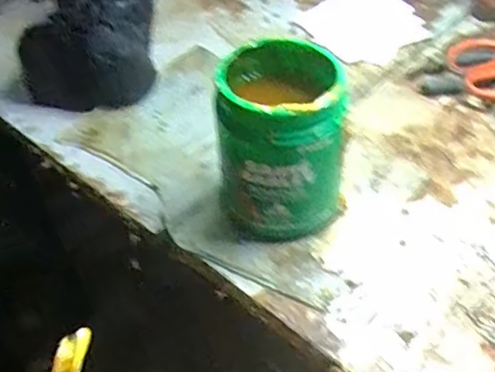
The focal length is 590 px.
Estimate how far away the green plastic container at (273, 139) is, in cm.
45.2
